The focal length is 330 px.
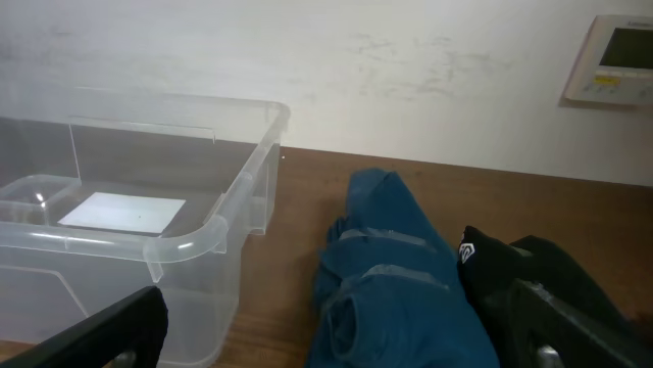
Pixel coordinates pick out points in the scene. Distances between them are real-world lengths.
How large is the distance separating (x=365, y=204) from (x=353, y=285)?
11.6cm

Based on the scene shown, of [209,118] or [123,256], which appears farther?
[209,118]

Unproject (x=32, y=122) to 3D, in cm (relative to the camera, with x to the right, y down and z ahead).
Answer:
(-38.7, -8.0, 43.5)

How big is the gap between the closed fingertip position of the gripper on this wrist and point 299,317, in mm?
227

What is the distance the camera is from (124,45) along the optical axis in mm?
586

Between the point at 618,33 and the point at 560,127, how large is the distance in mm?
152

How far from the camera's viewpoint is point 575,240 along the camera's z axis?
1.446ft

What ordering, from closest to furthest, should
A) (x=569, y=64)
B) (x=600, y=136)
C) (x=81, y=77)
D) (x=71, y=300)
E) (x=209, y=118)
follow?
1. (x=71, y=300)
2. (x=209, y=118)
3. (x=569, y=64)
4. (x=600, y=136)
5. (x=81, y=77)

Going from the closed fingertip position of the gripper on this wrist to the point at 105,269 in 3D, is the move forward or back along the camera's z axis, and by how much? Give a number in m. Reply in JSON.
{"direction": "forward", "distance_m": 0.101}

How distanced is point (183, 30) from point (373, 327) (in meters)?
0.575

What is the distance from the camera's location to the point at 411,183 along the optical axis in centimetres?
55.1

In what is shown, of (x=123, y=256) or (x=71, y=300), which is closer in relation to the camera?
(x=123, y=256)

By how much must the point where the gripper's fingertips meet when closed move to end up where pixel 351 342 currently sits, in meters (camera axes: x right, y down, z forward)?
(0.017, 0.060, 0.101)

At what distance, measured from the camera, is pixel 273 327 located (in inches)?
11.45

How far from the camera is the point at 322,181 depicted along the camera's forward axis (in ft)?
1.754

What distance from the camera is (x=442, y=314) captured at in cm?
22.0

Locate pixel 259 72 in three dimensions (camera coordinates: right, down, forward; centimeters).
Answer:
(-11.3, -19.5, 58.3)

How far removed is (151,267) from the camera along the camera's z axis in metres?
0.184

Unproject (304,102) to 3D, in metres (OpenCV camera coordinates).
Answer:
(-0.034, -0.145, 0.600)

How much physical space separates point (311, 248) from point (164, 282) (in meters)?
0.210

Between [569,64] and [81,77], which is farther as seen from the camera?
[81,77]

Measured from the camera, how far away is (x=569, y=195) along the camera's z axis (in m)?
0.555

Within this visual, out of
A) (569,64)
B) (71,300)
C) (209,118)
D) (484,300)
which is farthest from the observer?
(569,64)

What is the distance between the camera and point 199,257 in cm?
19.1

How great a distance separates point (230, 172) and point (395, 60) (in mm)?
326

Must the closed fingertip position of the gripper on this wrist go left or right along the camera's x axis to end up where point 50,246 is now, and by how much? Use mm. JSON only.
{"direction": "left", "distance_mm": 149}
